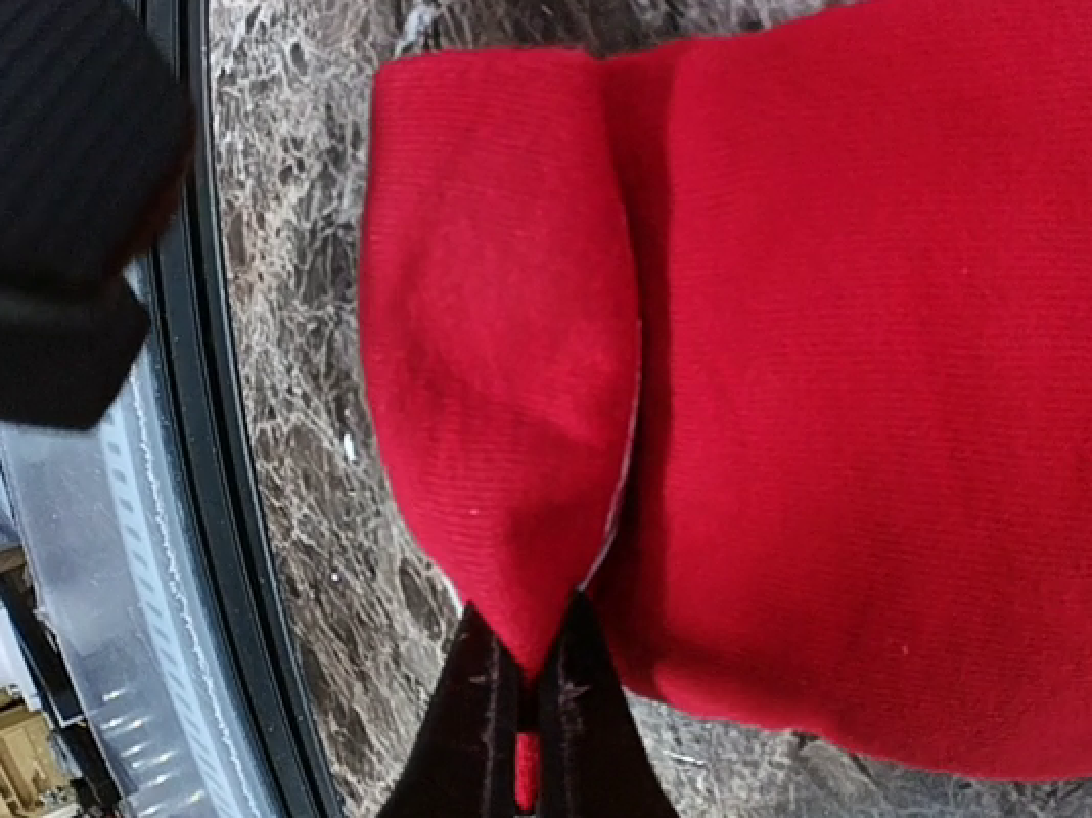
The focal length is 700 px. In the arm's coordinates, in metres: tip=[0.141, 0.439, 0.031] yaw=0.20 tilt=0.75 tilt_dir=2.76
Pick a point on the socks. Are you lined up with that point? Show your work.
Socks: at (913, 367)
Going straight down, the gripper lands at: (573, 607)
Error right in the picture: about 0.037 m
Error up in the picture: about 0.036 m
Picture right, in the arm's axes = (cos(yaw), sin(yaw)) = (cos(0.20), sin(0.20)) = (0.980, 0.199)
Picture up, in the arm's axes = (-sin(yaw), cos(yaw)) = (-0.199, 0.980)
Move = error right * picture right + error up * picture up = 0.037 * (0.980, 0.199) + 0.036 * (-0.199, 0.980) = (0.029, 0.043) m
Goal = tip + move = (0.141, 0.439) + (0.029, 0.043) = (0.170, 0.482) m
Length of the move = sqrt(0.029^2 + 0.043^2) = 0.052 m
Lined up (within 0.02 m)? 0.052 >= 0.02, so no
